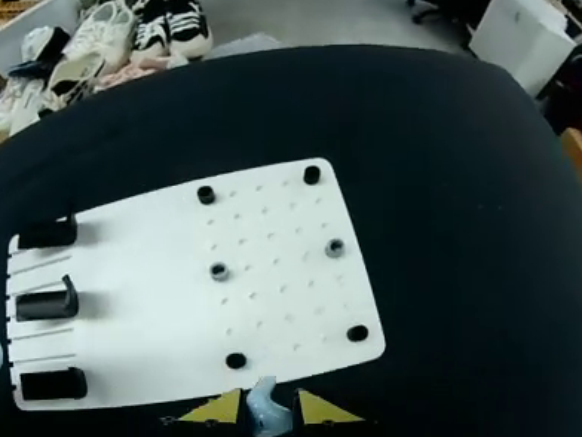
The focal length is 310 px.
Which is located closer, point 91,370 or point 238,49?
point 91,370

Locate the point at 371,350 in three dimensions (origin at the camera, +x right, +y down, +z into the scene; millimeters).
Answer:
(56, 86, 192)

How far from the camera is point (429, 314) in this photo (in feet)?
0.697

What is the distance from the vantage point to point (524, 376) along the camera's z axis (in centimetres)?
19.4

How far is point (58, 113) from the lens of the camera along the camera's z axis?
286mm

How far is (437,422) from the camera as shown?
7.01 inches

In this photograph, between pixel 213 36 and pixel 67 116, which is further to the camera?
pixel 213 36

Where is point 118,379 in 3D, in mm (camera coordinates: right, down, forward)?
(-119, 106, 169)

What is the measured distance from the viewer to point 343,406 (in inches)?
7.13

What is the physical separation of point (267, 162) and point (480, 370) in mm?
244

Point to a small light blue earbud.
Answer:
(265, 412)

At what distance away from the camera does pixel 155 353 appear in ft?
0.592

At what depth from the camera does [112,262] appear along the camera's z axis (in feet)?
0.672

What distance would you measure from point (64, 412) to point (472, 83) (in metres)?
0.565

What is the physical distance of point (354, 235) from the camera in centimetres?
22.6

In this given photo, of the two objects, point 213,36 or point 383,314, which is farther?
point 213,36

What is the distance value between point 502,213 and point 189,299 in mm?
291

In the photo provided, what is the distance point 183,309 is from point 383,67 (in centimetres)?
33.3
